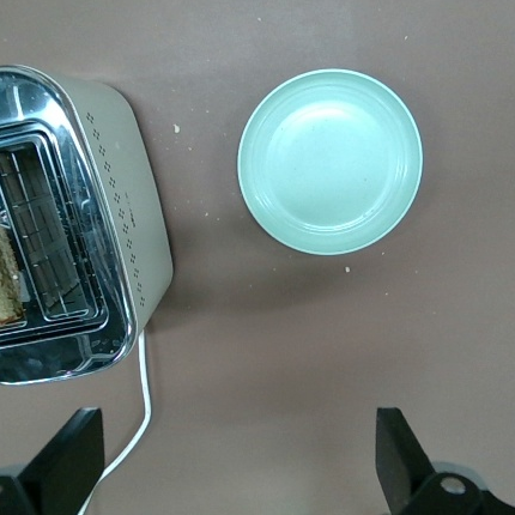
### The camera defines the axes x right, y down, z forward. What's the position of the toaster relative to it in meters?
(-0.161, -0.070, 0.337)

